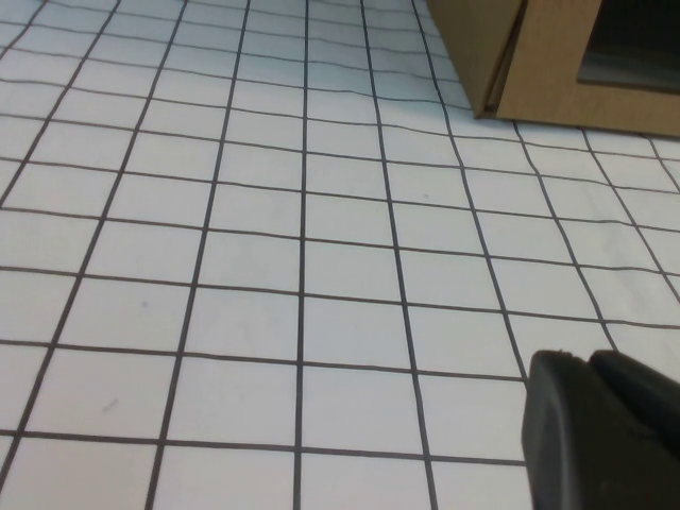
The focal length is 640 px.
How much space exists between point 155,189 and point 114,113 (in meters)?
0.076

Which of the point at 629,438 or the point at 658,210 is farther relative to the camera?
the point at 658,210

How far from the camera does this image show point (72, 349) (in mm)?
249

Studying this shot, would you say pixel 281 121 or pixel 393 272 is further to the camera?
pixel 281 121

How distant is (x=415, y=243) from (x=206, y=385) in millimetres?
132

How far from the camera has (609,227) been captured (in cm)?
36.2

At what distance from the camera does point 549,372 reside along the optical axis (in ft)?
0.351

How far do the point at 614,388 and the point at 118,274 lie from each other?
0.228 metres

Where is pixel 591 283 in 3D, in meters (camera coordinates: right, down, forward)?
(0.124, 0.011, 0.324)

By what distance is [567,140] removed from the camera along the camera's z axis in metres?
0.430

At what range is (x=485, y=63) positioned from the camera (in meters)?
0.423

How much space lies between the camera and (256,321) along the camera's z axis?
0.272 meters

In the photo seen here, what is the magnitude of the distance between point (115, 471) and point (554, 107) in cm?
34.2

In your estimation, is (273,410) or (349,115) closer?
(273,410)

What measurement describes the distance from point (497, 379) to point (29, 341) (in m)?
0.185

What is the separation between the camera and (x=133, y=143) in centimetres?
35.4

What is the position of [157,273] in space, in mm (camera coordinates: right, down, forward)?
(-81, 5, 285)

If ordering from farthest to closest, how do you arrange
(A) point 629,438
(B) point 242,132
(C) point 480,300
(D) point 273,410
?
(B) point 242,132 > (C) point 480,300 > (D) point 273,410 > (A) point 629,438

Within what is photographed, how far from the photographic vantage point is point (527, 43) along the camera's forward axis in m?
0.391

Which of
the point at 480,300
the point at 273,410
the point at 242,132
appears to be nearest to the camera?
the point at 273,410

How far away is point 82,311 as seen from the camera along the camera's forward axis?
263 millimetres

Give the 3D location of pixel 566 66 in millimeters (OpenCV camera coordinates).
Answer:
(139, -121, 403)

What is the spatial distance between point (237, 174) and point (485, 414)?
18.1cm
